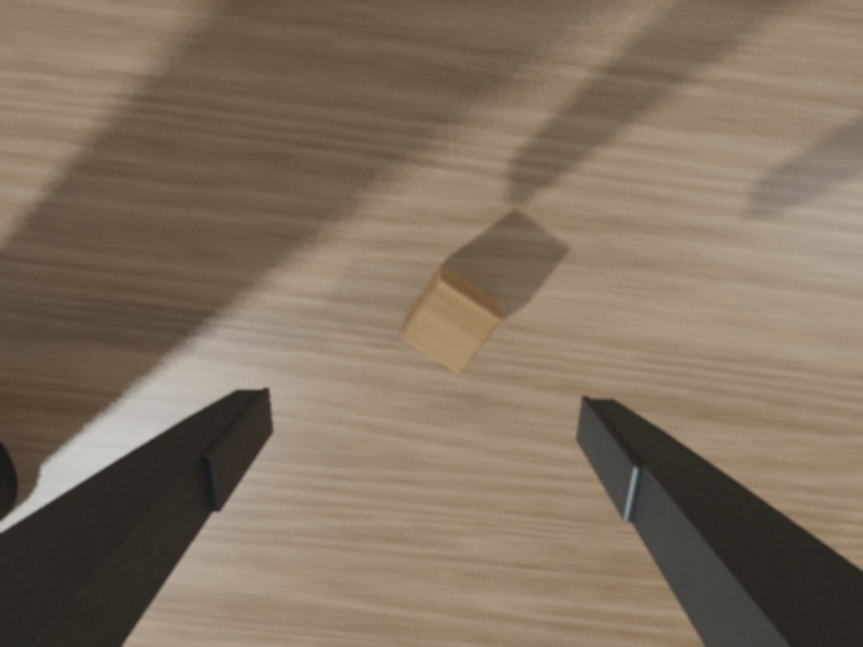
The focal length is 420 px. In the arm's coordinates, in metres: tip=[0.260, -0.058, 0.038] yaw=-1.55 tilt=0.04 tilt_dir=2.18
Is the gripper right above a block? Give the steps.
Block: pixel (450, 319)
Going straight down, the gripper lands at: (430, 355)
Offset right in the image ≈ 0.006 m
Offset up in the image ≈ 0.014 m
Image right, in the arm's axes = (cos(yaw), sin(yaw)) = (cos(-1.55), sin(-1.55)) = (0.021, -1.000)
Image up, in the arm's axes = (-sin(yaw), cos(yaw)) = (1.000, 0.021)
Move = offset right * image right + offset up * image up = 0.006 * (0.021, -1.000) + 0.014 * (1.000, 0.021) = (0.014, -0.006) m
Goal = tip + move = (0.260, -0.058) + (0.014, -0.006) = (0.274, -0.064) m
Length of the move = sqrt(0.014^2 + (-0.006)^2) = 0.015 m
Lined up (within 0.02 m)? 0.015 < 0.02, so yes
